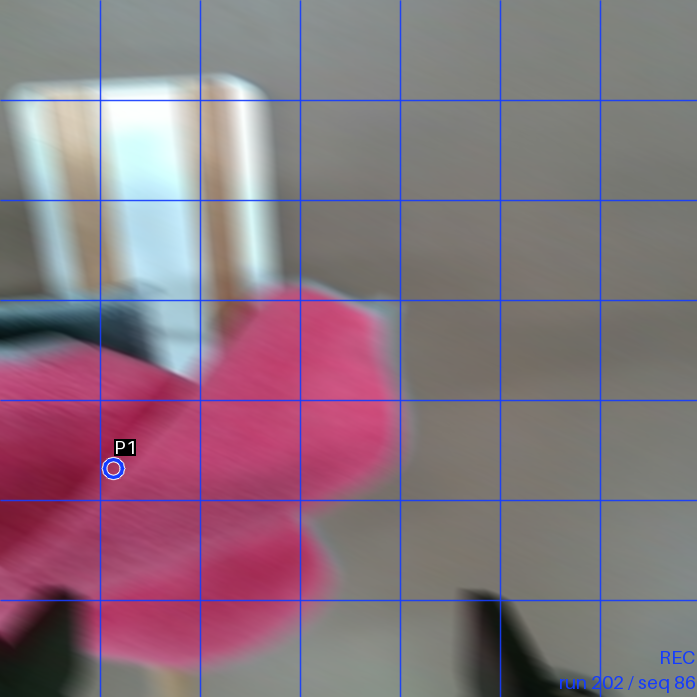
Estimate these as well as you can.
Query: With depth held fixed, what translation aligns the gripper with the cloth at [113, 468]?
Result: Adjust 5.2 centimetres left and 2.6 centimetres up.
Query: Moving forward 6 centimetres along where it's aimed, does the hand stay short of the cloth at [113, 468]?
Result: No.
